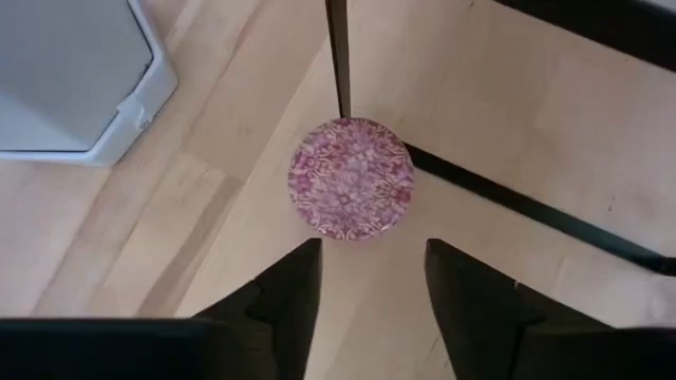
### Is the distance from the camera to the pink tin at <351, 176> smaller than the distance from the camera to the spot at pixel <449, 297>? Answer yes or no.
No.

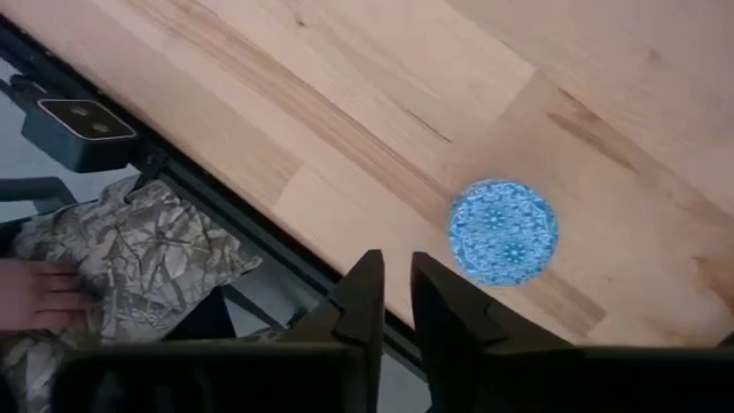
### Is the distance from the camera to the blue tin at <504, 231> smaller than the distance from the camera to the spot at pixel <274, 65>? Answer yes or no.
Yes.

